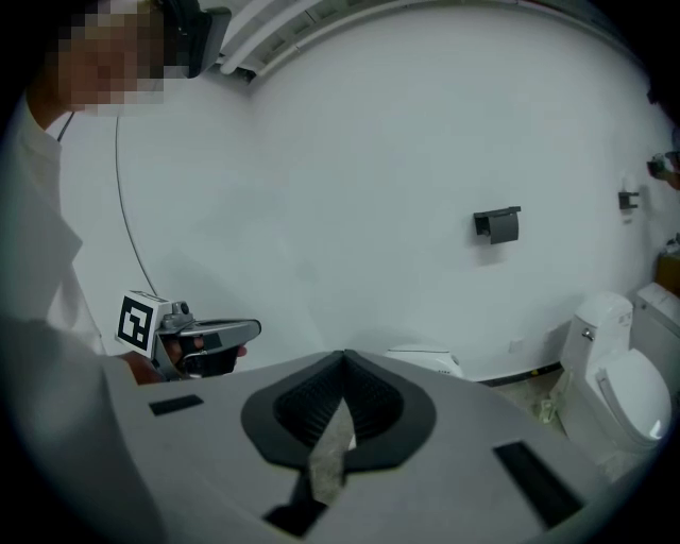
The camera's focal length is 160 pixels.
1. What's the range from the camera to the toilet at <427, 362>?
0.540 m
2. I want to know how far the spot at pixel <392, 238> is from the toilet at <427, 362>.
0.560 m
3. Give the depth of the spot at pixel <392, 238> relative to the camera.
0.736 m
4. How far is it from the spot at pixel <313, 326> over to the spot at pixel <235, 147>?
1.250 m
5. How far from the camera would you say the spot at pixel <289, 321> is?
0.906 m
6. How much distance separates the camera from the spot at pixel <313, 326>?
1.073 m
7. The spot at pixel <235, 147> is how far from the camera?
0.694 m
